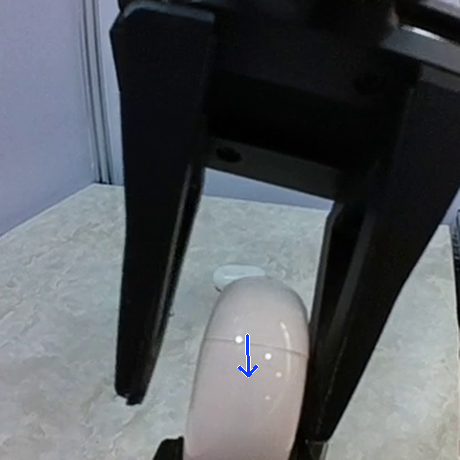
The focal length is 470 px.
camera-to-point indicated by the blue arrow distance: 8 cm
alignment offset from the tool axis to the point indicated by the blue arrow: Right by 0 cm / up by 3 cm
